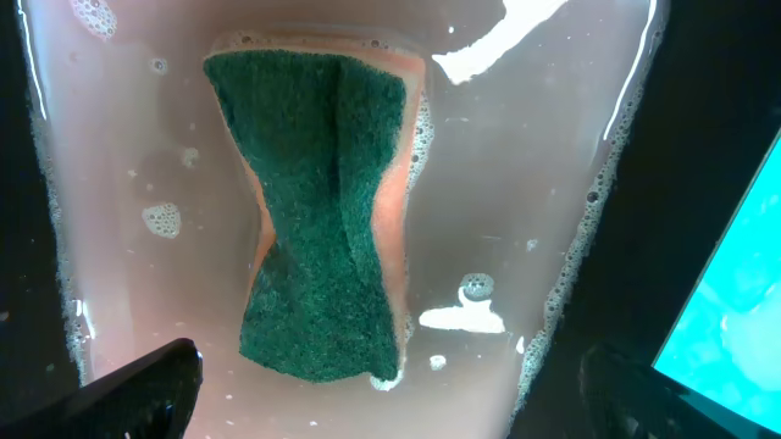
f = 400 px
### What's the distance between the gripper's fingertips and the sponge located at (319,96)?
0.063 metres

